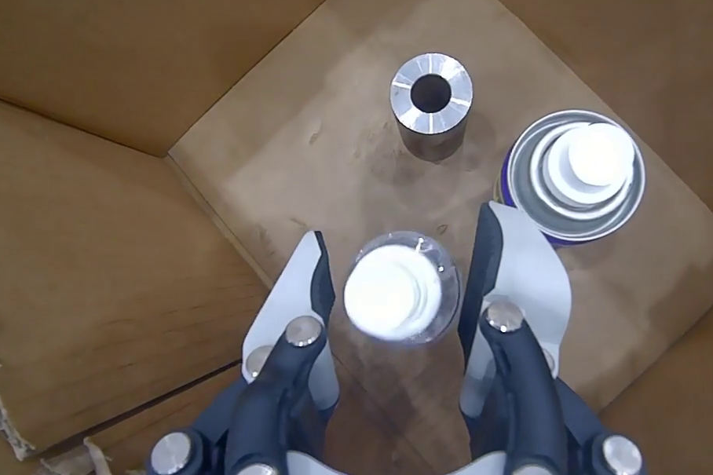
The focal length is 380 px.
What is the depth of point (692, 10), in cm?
12.4
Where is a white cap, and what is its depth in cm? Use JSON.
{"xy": [391, 290], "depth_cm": 10.4}
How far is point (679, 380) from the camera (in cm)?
18.3
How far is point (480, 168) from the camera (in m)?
0.222
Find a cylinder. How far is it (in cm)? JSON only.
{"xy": [429, 89], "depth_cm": 17.4}
